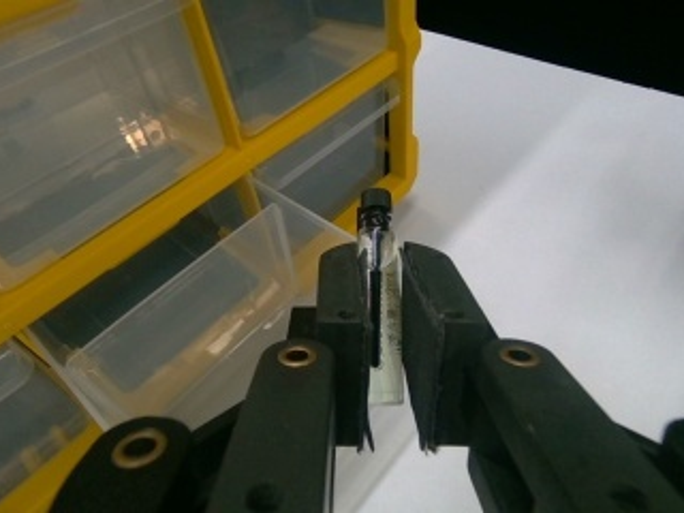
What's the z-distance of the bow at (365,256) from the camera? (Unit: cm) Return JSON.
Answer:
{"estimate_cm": null}
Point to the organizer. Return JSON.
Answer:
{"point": [95, 137]}
